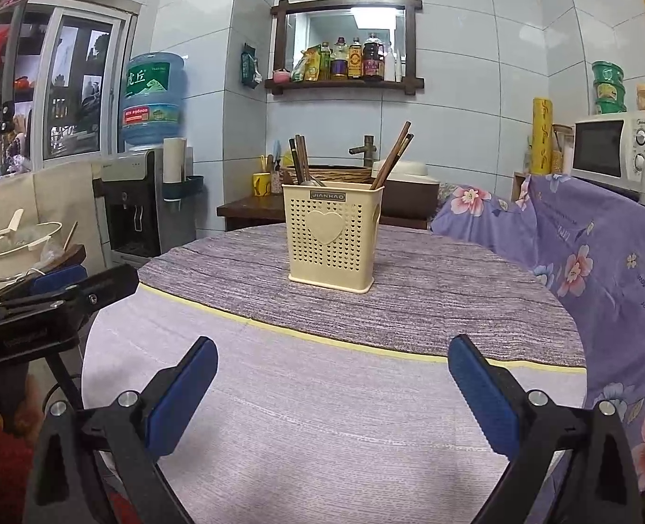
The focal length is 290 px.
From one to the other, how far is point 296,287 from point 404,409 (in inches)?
10.48

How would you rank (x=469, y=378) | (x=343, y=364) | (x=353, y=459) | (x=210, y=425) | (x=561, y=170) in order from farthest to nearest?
(x=561, y=170)
(x=343, y=364)
(x=210, y=425)
(x=353, y=459)
(x=469, y=378)

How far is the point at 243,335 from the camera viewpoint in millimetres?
327

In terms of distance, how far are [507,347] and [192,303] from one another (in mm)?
424

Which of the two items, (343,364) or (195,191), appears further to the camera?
(195,191)

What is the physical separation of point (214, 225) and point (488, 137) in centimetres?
133.3

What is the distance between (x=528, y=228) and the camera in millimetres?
826

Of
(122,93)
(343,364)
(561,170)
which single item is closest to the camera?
(343,364)

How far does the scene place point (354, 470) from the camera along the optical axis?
0.167m

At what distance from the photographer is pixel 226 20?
32.98 inches

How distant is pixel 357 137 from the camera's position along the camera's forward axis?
1.287 metres

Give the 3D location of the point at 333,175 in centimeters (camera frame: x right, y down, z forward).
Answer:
(3.9, -30.0, 96.9)

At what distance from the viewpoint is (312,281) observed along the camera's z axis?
0.456 meters

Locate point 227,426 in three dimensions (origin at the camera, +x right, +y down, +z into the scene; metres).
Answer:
(-0.080, 0.137, 0.202)

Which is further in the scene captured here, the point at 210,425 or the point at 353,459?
the point at 210,425

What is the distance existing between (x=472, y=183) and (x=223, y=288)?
4.119 ft

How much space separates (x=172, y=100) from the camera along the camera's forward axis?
90.6cm

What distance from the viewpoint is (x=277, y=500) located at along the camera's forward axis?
0.468 feet

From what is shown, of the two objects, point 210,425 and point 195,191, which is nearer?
point 210,425

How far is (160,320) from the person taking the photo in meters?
0.340

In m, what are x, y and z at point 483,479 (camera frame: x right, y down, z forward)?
(0.115, 0.160, 0.140)

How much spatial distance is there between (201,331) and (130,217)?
92.9 centimetres

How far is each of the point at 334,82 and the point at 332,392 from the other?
4.269 ft
